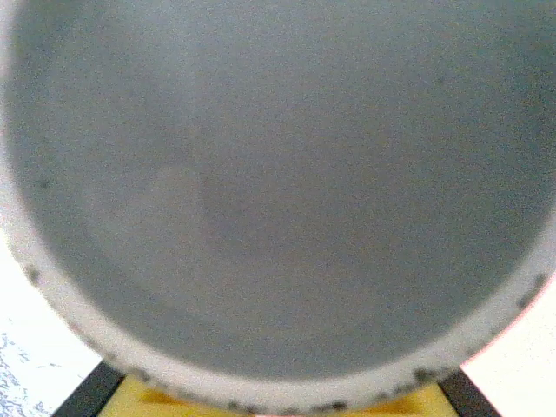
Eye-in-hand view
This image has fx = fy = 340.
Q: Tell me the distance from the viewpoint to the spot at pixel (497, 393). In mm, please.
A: Approximately 162 mm.
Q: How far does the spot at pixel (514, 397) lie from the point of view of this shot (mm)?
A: Approximately 163 mm.
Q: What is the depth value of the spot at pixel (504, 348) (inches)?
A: Approximately 6.2 in.
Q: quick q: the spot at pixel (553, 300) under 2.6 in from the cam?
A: No.
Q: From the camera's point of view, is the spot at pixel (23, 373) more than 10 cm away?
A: Yes.
